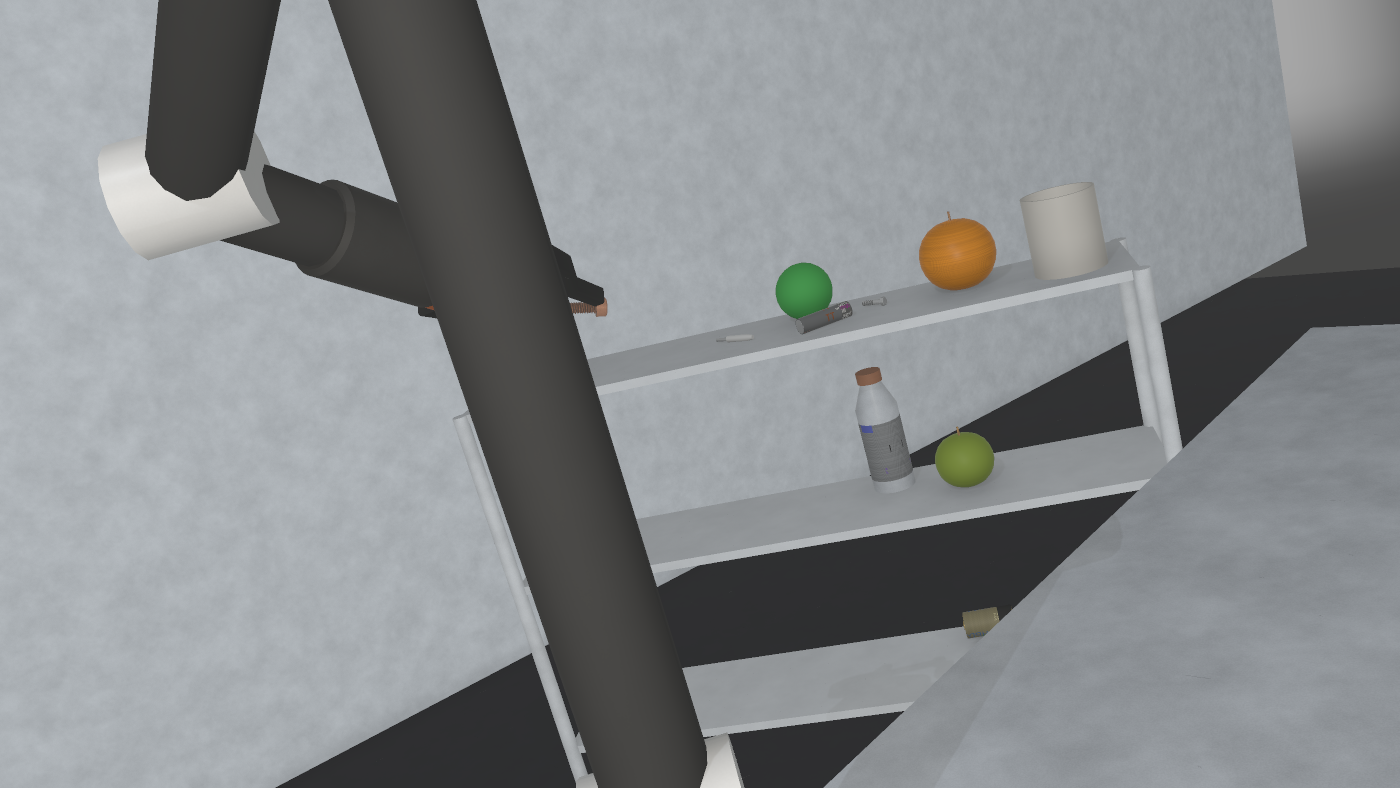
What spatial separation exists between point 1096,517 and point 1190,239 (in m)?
1.837

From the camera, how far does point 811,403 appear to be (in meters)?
3.330

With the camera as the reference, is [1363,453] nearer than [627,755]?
No

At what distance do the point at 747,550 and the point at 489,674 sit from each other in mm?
1684

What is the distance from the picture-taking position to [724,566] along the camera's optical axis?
3108 millimetres

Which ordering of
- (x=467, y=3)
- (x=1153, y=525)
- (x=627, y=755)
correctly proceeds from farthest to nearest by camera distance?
(x=1153, y=525), (x=627, y=755), (x=467, y=3)

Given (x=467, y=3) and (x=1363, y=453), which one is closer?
(x=467, y=3)

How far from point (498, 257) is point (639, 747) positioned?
17.9cm

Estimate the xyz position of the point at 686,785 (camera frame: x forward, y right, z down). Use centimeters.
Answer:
(42.2, -0.5, 14.1)

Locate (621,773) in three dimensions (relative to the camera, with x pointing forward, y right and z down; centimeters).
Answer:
(41.6, -2.8, 13.5)

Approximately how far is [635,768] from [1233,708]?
339 mm

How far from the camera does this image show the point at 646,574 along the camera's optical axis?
0.409 metres

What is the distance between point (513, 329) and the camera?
1.207ft

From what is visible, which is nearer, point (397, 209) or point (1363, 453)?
point (397, 209)

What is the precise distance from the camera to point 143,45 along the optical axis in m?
2.359

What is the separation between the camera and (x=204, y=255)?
244.7 centimetres

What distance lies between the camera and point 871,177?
3390mm

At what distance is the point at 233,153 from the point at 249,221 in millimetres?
42

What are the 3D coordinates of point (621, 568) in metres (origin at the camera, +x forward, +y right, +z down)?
(0.398, -0.027, 0.059)

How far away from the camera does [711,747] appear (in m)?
0.441

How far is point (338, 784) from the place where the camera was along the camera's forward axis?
253.7 cm

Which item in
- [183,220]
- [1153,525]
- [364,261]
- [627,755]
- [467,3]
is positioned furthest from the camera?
[1153,525]
